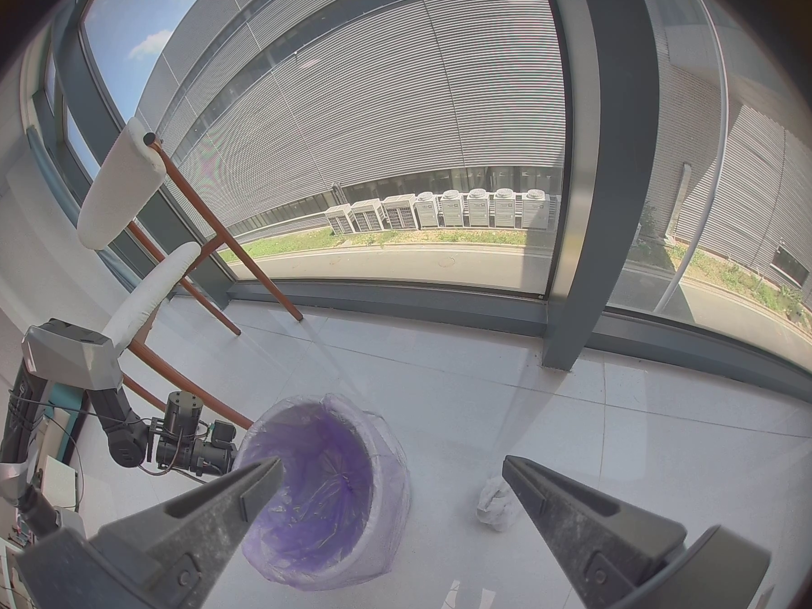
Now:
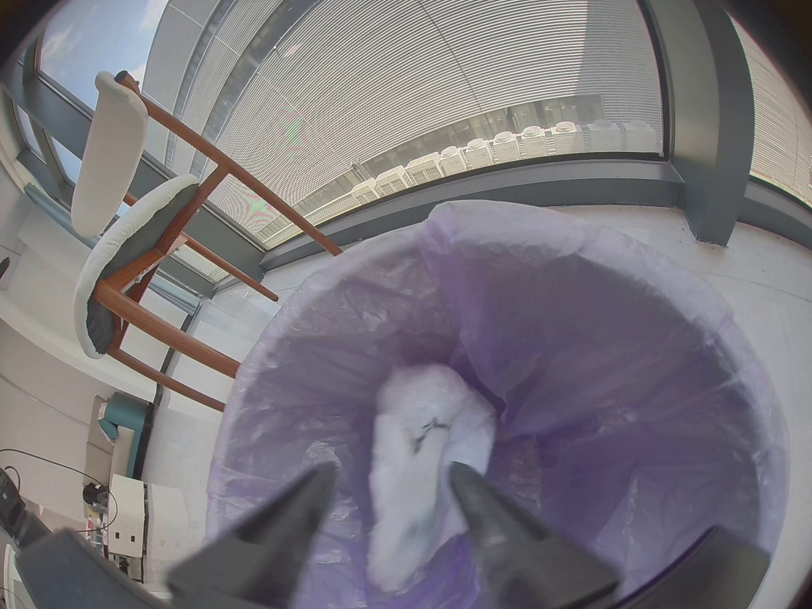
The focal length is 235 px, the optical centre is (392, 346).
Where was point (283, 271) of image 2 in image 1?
[247, 306]
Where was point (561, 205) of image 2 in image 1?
[455, 324]
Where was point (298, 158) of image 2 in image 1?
[280, 230]
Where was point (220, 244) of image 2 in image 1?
[196, 267]
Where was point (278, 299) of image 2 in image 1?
[240, 334]
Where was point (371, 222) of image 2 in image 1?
[327, 298]
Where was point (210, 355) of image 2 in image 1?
[204, 395]
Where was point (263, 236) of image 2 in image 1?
[236, 268]
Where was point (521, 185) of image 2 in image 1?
[430, 307]
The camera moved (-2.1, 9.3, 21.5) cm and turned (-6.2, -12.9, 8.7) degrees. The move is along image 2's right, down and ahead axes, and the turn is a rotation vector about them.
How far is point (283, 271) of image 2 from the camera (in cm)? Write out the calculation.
Match in image 1: (247, 306)
Lens distortion: too large to triangulate
Depth ≈ 89.9 cm
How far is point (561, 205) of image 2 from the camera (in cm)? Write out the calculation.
Match in image 1: (455, 324)
Lens distortion: too large to triangulate
Depth ≈ 31.7 cm
